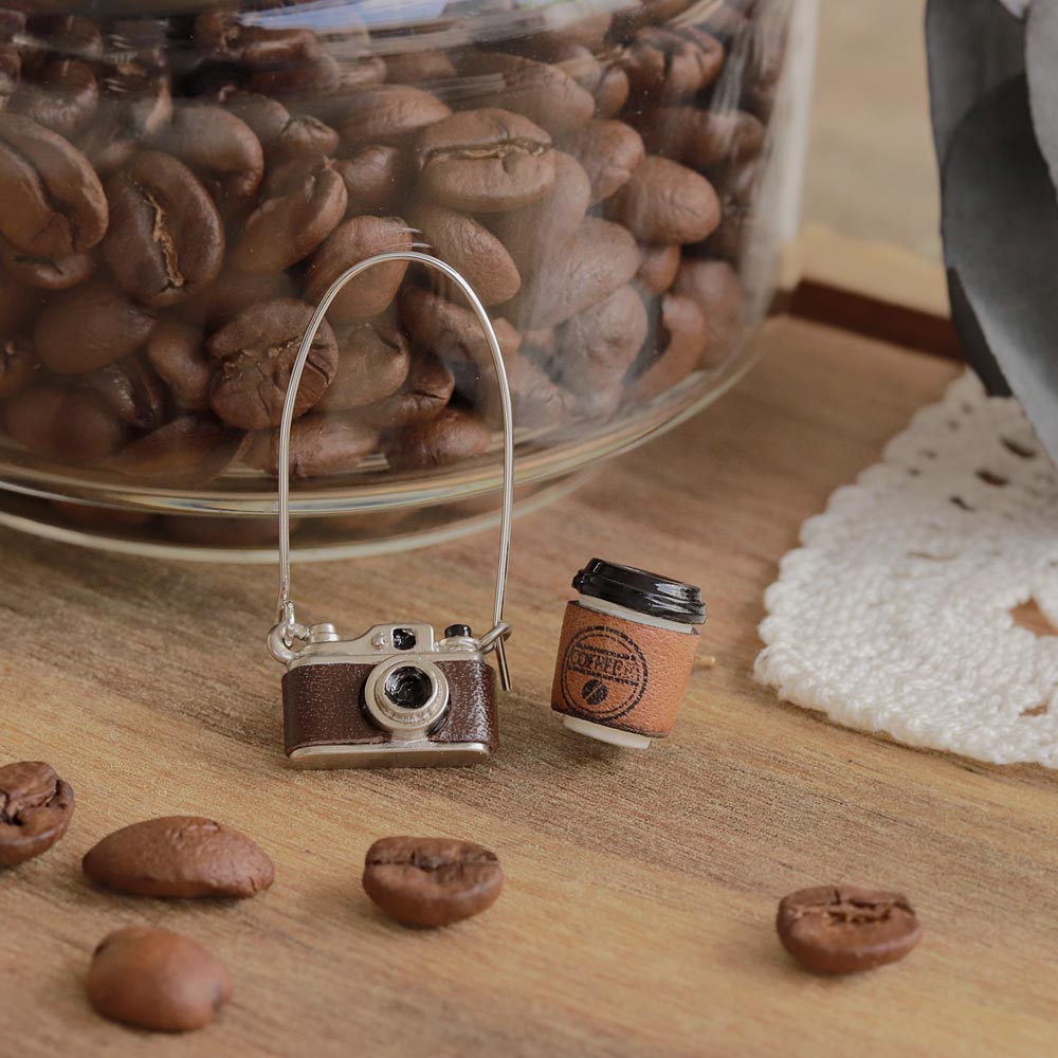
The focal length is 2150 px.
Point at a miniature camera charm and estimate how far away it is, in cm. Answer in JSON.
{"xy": [403, 657], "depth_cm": 15.3}
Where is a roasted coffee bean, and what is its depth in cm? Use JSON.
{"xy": [179, 860], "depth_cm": 14.0}
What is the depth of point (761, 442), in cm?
20.7
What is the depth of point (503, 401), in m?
0.162
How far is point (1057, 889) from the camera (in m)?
0.149
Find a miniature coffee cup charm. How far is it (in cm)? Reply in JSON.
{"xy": [625, 654], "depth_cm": 15.3}
